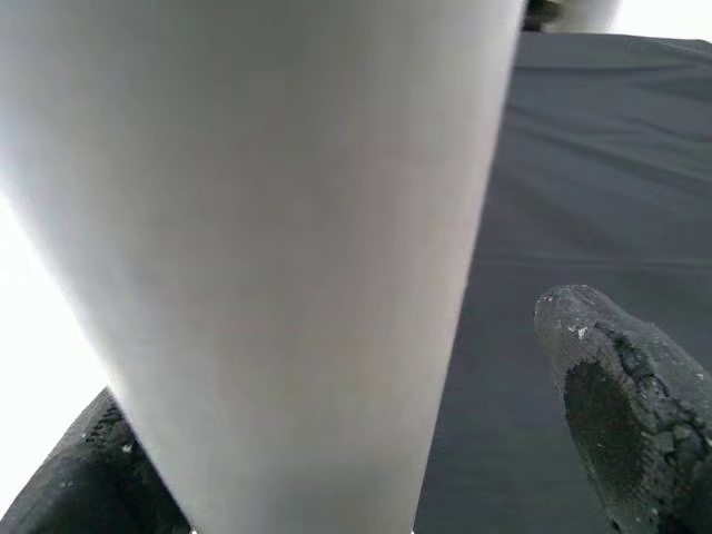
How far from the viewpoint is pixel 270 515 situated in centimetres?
6.5

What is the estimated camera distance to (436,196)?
5.6 cm

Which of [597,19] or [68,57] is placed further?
[597,19]

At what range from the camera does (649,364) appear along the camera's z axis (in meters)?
0.064

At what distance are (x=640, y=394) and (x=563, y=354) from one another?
1.9cm

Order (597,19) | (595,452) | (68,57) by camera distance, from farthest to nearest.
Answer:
(597,19)
(595,452)
(68,57)

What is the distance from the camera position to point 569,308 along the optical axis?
0.084 meters

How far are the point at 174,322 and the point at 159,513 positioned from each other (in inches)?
1.33

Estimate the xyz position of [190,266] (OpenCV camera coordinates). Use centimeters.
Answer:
(-1.9, 0.1, 5.1)

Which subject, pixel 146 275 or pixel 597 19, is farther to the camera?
pixel 597 19

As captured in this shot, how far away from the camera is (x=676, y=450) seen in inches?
2.30

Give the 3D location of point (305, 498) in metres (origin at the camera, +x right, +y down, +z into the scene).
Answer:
(-0.007, 0.034, 0.064)

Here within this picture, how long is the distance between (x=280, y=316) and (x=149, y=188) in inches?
0.82

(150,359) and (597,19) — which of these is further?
(597,19)

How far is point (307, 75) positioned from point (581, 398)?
0.067 meters

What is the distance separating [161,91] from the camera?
41 mm

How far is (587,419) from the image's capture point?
73 mm

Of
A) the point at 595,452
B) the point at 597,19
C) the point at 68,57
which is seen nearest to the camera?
the point at 68,57

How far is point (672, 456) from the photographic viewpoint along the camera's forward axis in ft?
0.193

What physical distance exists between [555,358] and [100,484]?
7.7 cm

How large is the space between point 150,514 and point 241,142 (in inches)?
2.26

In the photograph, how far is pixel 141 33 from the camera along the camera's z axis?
0.126 feet

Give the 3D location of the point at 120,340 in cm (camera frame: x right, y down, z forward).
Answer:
(-3.0, 1.0, 5.7)
